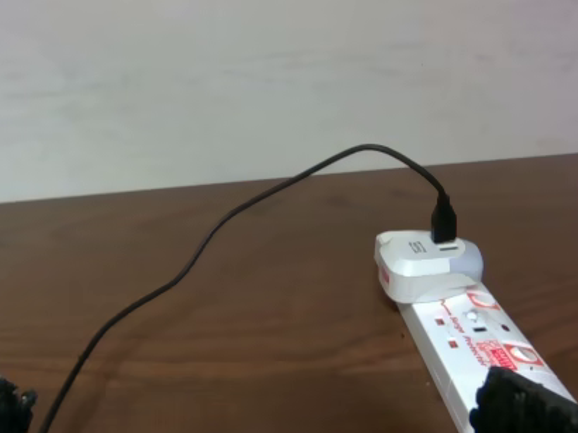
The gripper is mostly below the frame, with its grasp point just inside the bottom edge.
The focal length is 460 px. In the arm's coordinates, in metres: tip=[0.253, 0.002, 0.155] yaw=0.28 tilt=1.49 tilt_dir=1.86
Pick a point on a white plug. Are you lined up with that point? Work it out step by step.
White plug: at (427, 270)
Going straight down, the gripper lands: below the image
Error right in the image ≈ 0.122 m
Error up in the image ≈ 0.206 m
Image right, in the arm's axes = (cos(yaw), sin(yaw)) = (cos(0.28), sin(0.28)) = (0.961, 0.276)
Image up, in the arm's axes = (-sin(yaw), cos(yaw)) = (-0.276, 0.961)
Move = error right × image right + error up × image up = 0.122 × (0.961, 0.276) + 0.206 × (-0.276, 0.961) = (0.060, 0.232) m
Target = tip + move = (0.253, 0.002) + (0.060, 0.232) = (0.313, 0.234) m
Length of the move = √(0.060² + 0.232²) = 0.240 m
Lined up (within 0.02 m)? 0.240 ≥ 0.02, so no
